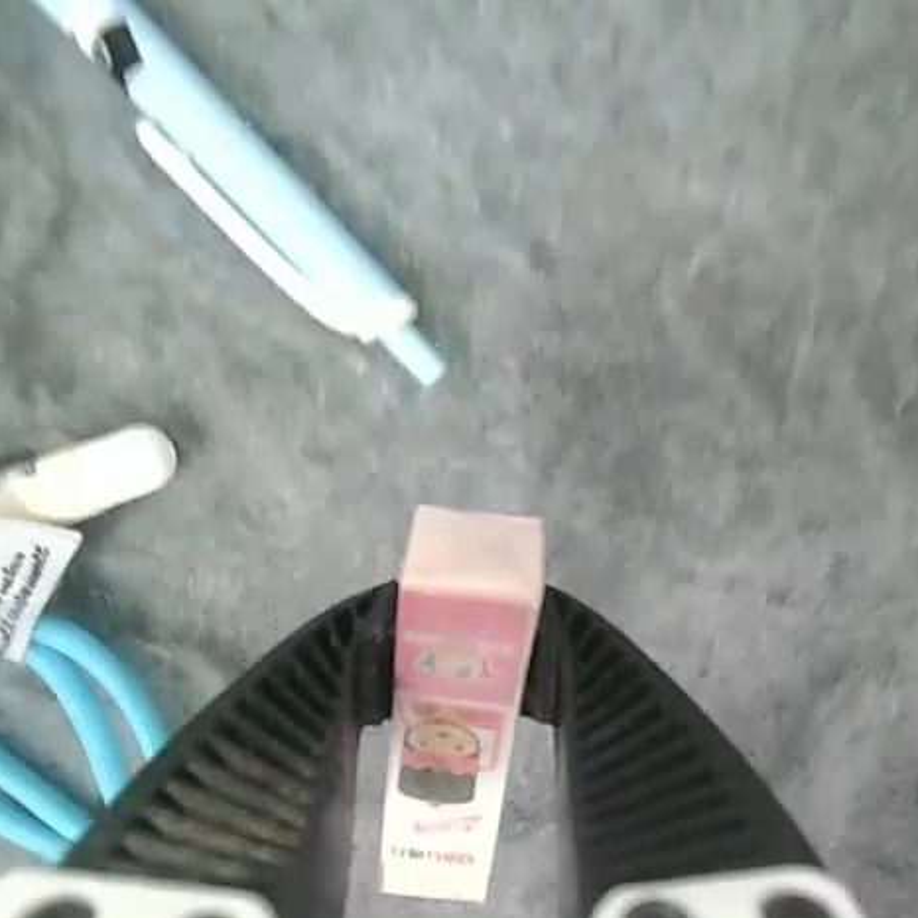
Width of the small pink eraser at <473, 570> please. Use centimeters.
1.7
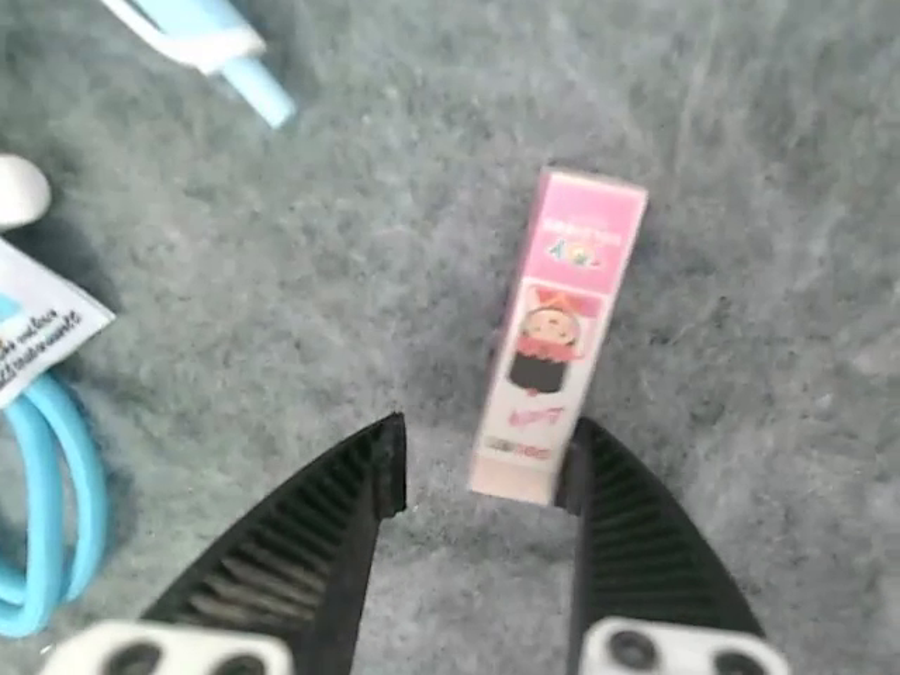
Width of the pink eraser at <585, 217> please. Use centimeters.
1.8
